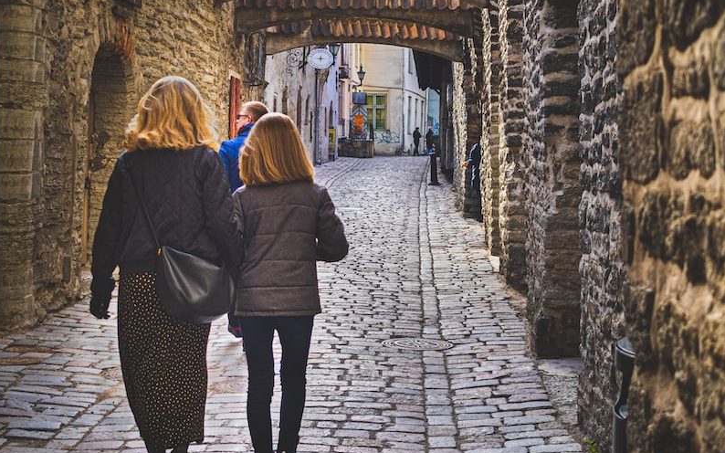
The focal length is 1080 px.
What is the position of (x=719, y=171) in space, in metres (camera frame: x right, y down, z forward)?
(0.67, -0.10, 2.03)

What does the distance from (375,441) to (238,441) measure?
0.66m

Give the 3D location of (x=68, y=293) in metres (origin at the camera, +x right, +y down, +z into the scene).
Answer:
(-2.51, 0.57, 9.18)

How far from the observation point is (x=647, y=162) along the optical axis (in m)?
2.54

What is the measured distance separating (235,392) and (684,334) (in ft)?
14.0

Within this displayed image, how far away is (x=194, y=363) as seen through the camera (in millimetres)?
4213

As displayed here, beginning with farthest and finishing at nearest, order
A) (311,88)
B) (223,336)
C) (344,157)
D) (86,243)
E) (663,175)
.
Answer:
(344,157) → (311,88) → (86,243) → (223,336) → (663,175)

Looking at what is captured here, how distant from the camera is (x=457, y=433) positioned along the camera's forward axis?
540 centimetres

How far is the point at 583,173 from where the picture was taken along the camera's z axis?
5.53m

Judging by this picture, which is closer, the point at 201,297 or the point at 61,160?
the point at 201,297

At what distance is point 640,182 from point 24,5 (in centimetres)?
644

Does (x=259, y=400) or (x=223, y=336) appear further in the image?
(x=223, y=336)

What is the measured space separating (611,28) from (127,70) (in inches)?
294

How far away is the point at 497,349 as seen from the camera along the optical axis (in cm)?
747

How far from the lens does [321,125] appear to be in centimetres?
3795

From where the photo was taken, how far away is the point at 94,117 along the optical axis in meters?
11.2

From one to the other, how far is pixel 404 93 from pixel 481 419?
51.0 m

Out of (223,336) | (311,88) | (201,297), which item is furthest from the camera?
(311,88)

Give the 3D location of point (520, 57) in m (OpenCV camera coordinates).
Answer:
(1.59, -1.70, 10.87)

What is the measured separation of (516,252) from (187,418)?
650 cm

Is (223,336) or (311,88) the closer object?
(223,336)

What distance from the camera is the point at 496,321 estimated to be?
863 cm

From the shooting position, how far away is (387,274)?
11460 mm
